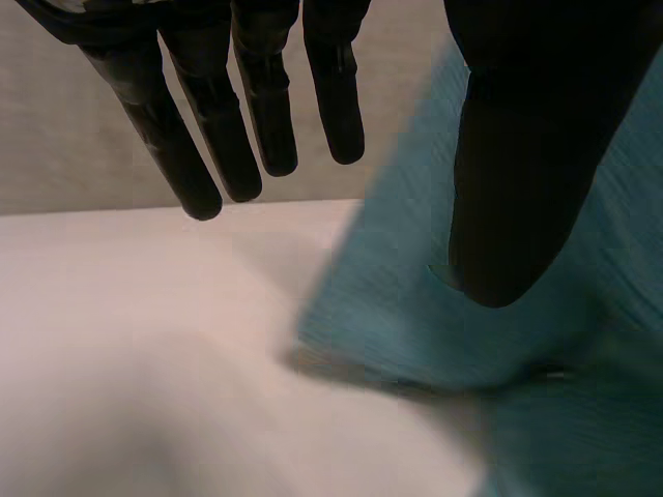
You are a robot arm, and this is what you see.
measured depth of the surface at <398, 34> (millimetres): 847
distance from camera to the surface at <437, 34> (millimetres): 912
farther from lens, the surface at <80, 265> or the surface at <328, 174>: surface at <328, 174>
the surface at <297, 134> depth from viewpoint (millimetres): 778
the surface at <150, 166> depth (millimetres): 635
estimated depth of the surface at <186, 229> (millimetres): 595
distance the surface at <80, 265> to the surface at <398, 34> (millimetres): 745
